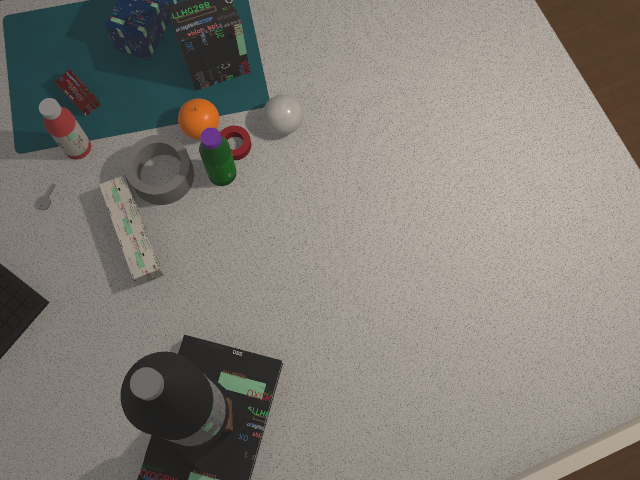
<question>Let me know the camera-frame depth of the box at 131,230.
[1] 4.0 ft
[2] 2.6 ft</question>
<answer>[1]</answer>
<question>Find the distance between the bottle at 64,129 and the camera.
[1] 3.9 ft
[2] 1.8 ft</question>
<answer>[1]</answer>
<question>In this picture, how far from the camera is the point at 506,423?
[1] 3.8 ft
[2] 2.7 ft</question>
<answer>[1]</answer>
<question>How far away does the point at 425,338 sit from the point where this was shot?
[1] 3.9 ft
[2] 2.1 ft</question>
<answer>[1]</answer>
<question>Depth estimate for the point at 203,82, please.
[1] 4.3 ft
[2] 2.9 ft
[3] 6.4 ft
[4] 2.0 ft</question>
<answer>[1]</answer>
